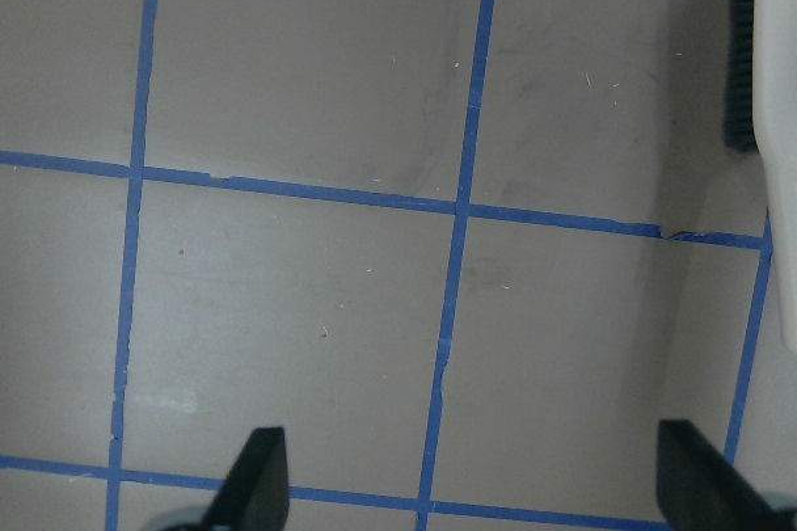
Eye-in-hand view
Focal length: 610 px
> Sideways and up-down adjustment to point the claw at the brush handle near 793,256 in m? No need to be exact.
Right by 0.23 m, up by 0.01 m.
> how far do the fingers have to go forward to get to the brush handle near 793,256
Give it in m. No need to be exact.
0.24 m.
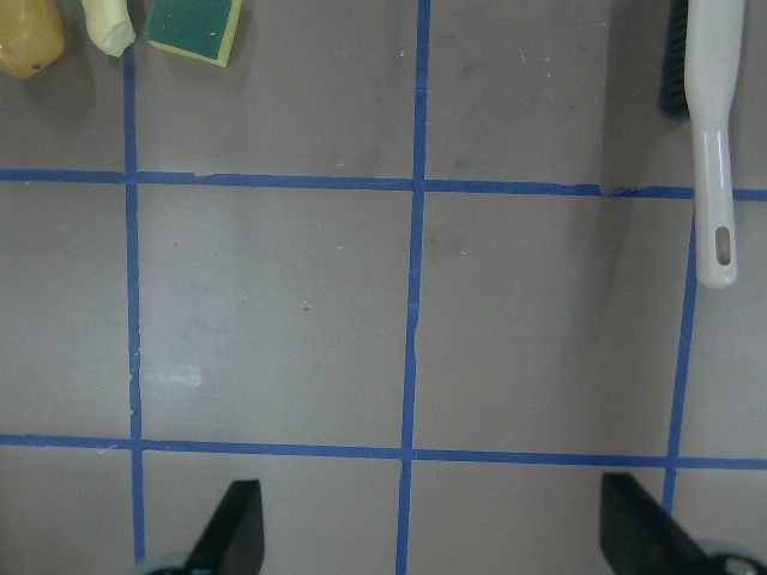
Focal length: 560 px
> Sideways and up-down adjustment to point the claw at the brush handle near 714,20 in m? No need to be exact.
Right by 0.22 m, up by 0.23 m.
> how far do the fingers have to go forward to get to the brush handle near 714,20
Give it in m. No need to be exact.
0.27 m.
